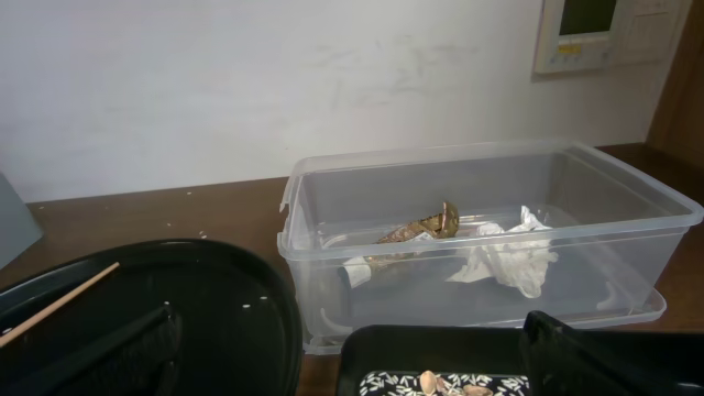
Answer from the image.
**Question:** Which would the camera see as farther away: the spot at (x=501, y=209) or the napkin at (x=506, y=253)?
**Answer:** The spot at (x=501, y=209) lies farther out.

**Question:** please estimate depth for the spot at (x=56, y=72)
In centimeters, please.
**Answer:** Somewhere near 54.9 cm.

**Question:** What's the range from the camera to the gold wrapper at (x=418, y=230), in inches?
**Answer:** Close to 16.4 in.

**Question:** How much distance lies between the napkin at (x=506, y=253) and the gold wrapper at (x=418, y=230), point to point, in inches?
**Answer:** Close to 5.9 in.

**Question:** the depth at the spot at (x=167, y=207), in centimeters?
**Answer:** Around 58.6 cm.

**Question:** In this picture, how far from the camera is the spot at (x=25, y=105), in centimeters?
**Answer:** Close to 56.7 cm.

